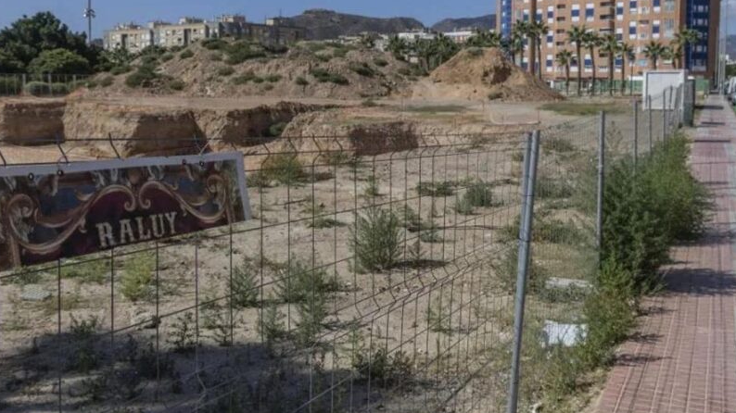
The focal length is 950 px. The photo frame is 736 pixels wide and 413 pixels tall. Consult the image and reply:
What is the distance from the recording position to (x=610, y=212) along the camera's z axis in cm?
875

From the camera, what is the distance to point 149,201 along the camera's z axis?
2897mm

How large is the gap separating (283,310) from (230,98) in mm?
52246

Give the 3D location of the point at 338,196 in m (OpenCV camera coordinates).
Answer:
(-0.56, -0.19, 18.28)

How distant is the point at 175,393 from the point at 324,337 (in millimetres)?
1589

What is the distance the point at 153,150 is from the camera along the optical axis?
102 ft

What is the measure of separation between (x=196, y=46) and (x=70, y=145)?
38.7 meters

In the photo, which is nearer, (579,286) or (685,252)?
(579,286)

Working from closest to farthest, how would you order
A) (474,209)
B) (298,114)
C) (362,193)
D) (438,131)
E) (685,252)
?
(685,252) → (474,209) → (362,193) → (438,131) → (298,114)

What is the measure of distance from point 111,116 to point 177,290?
112 ft

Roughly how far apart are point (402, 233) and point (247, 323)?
4.68 m

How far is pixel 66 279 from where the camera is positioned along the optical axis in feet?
34.1

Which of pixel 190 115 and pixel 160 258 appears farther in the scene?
pixel 190 115

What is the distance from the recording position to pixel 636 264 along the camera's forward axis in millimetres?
8656

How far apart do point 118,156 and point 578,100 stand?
63.6 metres

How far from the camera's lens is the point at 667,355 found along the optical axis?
7011 mm

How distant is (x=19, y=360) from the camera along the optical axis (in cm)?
714

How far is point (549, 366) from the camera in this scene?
6.54 meters

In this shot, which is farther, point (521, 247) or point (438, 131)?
point (438, 131)

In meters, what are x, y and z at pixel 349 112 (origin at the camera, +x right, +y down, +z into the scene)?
(-0.87, -4.55, 45.95)

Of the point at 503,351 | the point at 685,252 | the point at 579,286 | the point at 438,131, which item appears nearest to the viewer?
the point at 503,351

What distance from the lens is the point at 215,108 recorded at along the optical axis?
4190 centimetres

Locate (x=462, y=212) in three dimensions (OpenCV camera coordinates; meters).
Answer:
(1.15, 0.07, 11.64)
